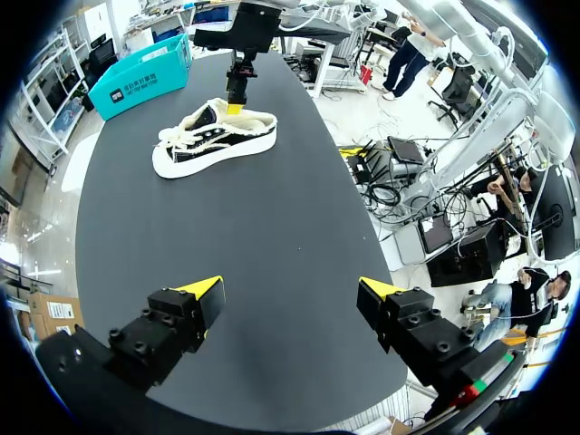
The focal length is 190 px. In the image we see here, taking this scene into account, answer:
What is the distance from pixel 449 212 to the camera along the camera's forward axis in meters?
0.898

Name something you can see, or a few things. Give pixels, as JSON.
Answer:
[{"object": "teal box", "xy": [140, 78]}]

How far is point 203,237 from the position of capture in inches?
11.67

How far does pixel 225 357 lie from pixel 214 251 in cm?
18.2

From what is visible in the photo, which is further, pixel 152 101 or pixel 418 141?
pixel 418 141

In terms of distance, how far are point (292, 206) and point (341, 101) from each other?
1.769 meters

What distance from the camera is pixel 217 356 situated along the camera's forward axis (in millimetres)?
229

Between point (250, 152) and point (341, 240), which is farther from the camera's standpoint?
point (250, 152)

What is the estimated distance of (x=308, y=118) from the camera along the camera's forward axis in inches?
16.68

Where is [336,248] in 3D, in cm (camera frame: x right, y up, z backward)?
(7.7, -6.1, -31.9)

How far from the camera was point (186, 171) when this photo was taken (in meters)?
0.318

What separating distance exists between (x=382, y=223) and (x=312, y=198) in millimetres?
930

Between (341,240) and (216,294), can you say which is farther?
(341,240)

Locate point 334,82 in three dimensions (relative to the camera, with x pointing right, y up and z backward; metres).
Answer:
(0.431, 1.311, -1.557)

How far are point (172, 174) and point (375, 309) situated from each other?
1.216ft

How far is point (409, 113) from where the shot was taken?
1813 mm

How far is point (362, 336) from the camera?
0.269 meters

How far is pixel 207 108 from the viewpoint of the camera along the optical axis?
26.0 centimetres
